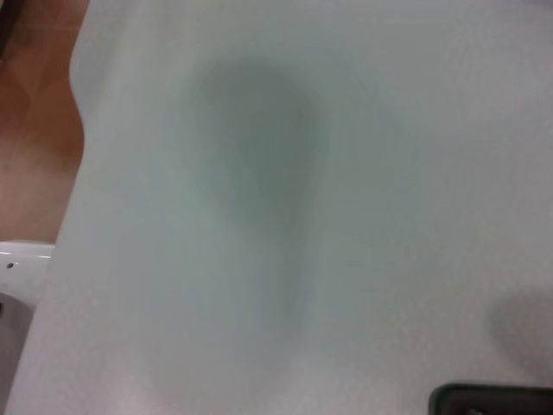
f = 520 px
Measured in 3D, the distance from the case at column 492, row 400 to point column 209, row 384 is 12.0 cm.
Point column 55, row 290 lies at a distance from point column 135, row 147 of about 8.3 cm.
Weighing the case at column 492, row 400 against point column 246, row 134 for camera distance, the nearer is the case at column 492, row 400.
